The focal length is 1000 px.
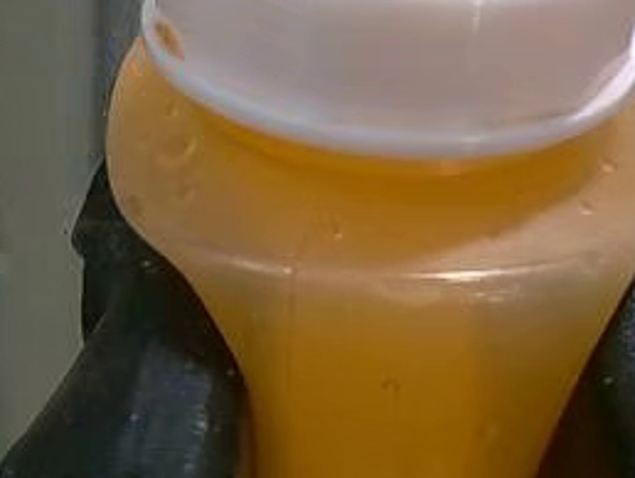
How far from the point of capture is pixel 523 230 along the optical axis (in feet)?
0.210

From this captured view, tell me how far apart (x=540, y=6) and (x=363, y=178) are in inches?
0.58

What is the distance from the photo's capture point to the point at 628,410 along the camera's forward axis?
0.208ft

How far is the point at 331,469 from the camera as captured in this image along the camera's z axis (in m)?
0.072

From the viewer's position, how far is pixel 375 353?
64 millimetres

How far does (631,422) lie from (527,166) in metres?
0.017

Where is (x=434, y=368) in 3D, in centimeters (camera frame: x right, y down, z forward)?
(0.7, 0.8, 6.5)

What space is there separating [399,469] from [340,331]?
0.046 ft

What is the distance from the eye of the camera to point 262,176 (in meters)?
0.064

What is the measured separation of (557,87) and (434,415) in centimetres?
2.3

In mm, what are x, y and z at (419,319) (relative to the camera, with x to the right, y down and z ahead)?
(6, 5, 63)

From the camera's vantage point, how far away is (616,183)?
2.69 inches

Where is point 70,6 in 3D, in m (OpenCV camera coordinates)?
(-0.097, -0.091, 0.388)

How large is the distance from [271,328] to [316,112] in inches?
0.56

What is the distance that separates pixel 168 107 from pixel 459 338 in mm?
25

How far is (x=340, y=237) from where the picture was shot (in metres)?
0.062

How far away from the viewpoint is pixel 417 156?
0.060 metres

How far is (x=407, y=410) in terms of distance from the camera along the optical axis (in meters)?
0.067
